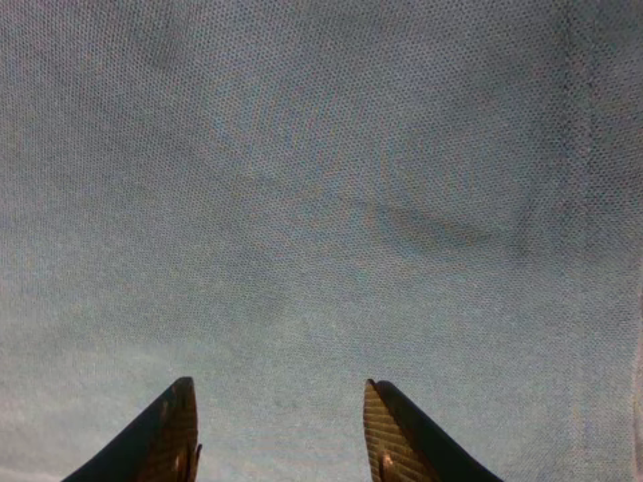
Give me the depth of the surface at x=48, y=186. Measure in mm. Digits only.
147

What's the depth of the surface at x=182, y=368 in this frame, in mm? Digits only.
181

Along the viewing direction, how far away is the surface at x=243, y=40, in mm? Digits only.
122

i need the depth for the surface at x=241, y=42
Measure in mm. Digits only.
122

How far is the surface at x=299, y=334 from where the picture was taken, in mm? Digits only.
167

